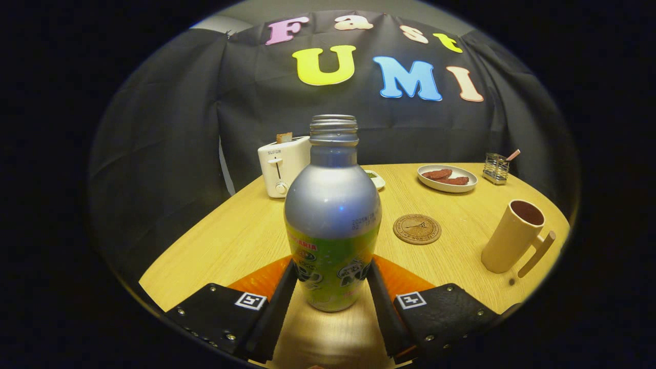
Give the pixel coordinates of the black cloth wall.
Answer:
(159, 143)

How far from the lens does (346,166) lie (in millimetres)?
88

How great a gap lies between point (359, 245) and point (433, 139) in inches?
32.12

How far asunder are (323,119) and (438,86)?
0.921m

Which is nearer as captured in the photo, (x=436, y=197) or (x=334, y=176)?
(x=334, y=176)

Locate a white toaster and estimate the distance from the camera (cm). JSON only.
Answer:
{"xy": [282, 165], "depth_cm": 39.2}

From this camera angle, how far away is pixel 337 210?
0.080m

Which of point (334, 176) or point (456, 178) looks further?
point (456, 178)

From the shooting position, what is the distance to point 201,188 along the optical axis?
2.184 feet

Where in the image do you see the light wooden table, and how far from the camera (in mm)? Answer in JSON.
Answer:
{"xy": [240, 235], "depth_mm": 297}

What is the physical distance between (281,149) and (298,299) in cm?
35.3

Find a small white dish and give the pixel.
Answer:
(375,179)

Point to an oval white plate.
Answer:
(447, 178)

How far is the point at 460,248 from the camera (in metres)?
0.186

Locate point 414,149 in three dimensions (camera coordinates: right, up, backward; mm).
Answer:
(381, 225, -702)

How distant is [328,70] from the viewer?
589 mm

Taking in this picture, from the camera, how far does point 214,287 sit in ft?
0.211

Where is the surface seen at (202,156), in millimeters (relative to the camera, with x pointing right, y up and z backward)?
(-667, 202, -648)

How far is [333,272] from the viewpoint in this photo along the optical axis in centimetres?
9.5

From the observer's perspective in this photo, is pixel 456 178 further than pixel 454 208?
Yes

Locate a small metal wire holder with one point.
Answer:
(496,167)

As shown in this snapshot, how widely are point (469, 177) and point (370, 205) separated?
516 millimetres

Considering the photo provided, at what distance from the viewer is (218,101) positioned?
64.4 cm
